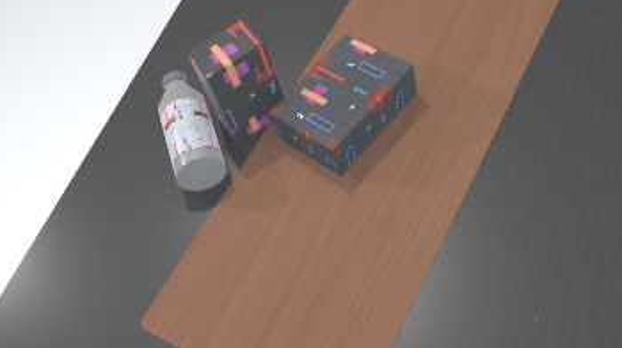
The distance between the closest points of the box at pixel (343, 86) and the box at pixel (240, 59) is 0.7 inches.
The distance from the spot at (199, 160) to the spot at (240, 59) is 4.6 inches.
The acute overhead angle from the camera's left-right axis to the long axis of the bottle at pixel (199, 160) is 71 deg.
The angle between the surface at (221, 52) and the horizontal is 0 deg.
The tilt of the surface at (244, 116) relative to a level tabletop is 90 deg.
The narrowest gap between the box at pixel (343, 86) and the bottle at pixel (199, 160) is 2.5 inches.
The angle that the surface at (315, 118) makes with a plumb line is 90 deg.
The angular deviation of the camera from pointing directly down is 36 deg.
